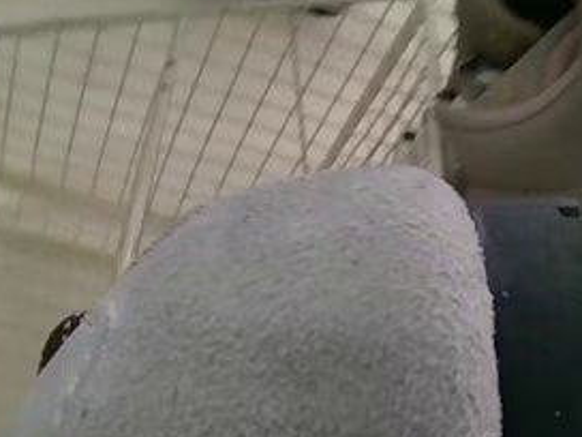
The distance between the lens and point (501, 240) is 7.1 cm.
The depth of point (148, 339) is 6.7 cm.
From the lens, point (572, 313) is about 6.7 cm away.
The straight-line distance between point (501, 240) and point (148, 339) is 3.1 cm.
